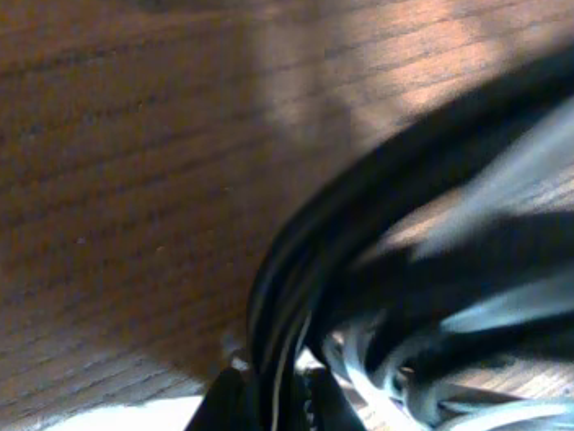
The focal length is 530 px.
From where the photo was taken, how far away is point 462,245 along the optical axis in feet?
0.377

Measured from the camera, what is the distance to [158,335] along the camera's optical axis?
0.296ft

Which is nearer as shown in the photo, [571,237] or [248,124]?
[248,124]

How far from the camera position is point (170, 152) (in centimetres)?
8.1

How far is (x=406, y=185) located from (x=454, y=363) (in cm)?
4.7

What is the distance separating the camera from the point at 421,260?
0.362ft

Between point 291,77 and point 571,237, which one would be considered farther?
point 571,237

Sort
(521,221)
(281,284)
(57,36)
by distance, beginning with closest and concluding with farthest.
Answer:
(57,36)
(281,284)
(521,221)

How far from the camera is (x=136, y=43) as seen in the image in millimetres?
73

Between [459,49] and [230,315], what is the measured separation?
66mm

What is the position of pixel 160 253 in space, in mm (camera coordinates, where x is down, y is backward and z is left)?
(6, -85, 20)

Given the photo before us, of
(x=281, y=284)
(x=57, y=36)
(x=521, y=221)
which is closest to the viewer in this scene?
(x=57, y=36)

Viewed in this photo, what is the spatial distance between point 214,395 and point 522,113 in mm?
85

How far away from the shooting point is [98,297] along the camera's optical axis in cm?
8.3

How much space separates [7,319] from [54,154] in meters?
0.026

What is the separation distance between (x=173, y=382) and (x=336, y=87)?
0.195 feet

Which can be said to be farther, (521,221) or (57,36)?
(521,221)

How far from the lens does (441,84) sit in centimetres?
10.2

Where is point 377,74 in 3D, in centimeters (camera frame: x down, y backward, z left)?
(-2.5, -9.4, -1.6)

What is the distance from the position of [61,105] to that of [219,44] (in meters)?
0.024

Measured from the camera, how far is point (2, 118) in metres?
0.068

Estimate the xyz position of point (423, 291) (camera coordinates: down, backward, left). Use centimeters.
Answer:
(1.6, -11.3, -2.9)

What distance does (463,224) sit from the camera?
11.4 centimetres
